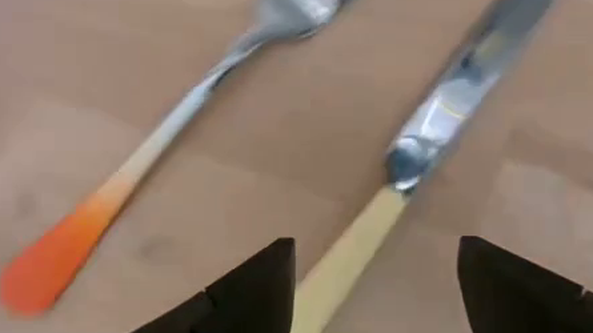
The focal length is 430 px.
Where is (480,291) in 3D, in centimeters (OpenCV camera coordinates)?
(4.0, 2.7, 8.9)

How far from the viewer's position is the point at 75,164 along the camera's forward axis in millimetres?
163

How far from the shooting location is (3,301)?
170mm

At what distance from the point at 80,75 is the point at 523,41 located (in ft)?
0.514

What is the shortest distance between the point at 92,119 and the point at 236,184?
0.056m

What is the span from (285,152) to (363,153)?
0.028 meters

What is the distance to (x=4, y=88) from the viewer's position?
6.40 inches

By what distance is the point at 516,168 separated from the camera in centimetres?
15.1

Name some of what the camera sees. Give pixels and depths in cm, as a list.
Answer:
- orange-handled fork (177,124): 15.8 cm
- knife (440,111): 14.9 cm

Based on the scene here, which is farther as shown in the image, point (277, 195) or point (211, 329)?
point (277, 195)

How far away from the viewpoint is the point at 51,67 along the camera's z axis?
0.526 ft

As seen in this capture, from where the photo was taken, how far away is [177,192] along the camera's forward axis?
16.1 cm

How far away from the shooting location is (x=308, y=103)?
155 mm

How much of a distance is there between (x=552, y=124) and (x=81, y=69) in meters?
0.170

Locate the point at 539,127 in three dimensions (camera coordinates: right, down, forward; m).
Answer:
(0.088, -0.014, 0.149)

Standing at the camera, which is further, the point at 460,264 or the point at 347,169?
the point at 347,169

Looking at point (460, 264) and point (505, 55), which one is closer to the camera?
point (460, 264)

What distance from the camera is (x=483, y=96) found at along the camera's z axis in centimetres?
14.8
